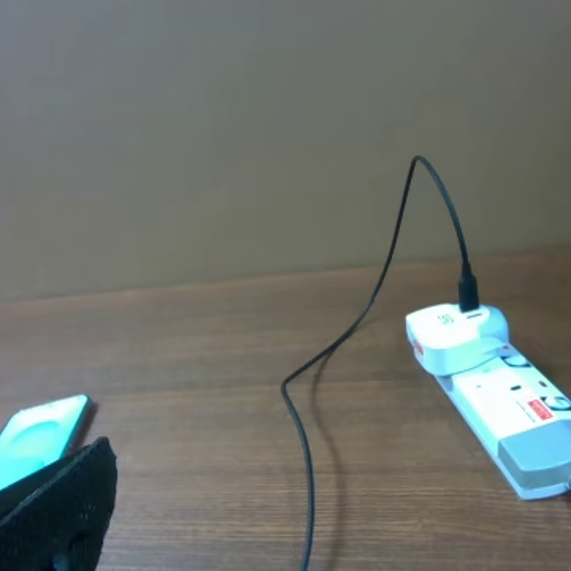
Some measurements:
TCP to the phone along tool axis: 24.2 centimetres
L/R of the phone w.r.t. gripper: left
